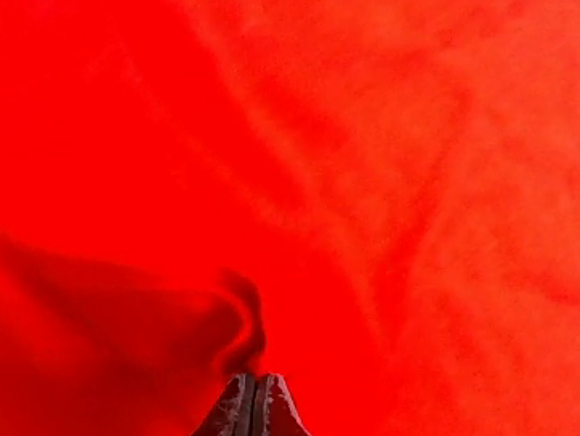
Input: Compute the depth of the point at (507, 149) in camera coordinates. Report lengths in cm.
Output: 24.1cm
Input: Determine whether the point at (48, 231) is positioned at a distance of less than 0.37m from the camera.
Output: yes
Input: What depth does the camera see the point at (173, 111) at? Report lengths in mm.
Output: 168mm
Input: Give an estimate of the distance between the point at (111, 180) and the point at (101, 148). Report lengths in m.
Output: 0.008m
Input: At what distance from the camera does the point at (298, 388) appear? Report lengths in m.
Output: 0.187m
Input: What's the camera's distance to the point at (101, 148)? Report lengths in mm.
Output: 156mm
